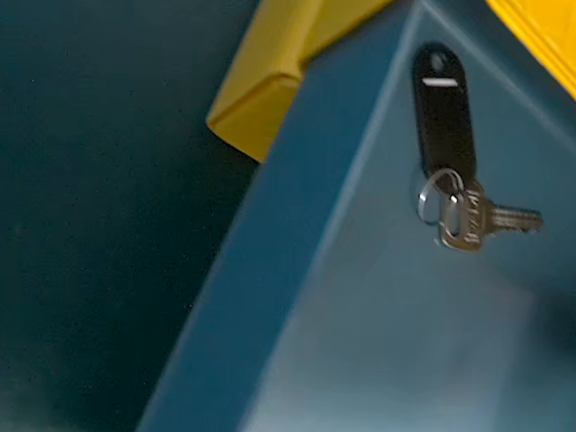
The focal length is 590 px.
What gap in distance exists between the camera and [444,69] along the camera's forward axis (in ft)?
0.629

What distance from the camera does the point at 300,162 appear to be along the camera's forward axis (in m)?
0.143

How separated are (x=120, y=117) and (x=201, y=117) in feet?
0.091

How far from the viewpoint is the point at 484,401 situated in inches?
8.18

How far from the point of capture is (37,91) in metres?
0.227

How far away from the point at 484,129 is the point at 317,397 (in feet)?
0.335

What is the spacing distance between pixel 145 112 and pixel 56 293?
6.6 centimetres

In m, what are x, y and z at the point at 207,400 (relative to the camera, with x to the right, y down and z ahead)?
(-0.015, 0.036, 0.130)

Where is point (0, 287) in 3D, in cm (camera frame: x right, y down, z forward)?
(-8.5, 2.2, 21.9)

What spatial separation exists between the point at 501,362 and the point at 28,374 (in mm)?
158

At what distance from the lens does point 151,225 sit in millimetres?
238

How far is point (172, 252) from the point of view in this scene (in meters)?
0.239

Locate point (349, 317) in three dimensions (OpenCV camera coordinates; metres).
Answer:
(0.020, 0.030, 0.185)

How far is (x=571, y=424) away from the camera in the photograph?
0.744 feet

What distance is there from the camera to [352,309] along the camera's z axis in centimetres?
18.6

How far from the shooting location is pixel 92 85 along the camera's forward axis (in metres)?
0.234

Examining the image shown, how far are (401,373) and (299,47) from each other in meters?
0.101
